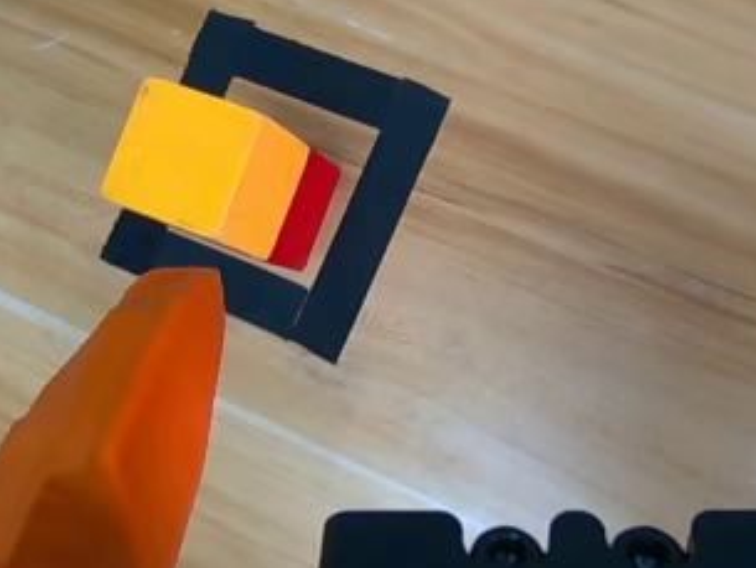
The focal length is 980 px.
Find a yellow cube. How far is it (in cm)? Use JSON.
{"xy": [204, 164], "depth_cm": 27.2}
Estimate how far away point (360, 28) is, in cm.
35.7
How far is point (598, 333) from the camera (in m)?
0.326
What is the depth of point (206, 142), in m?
0.273
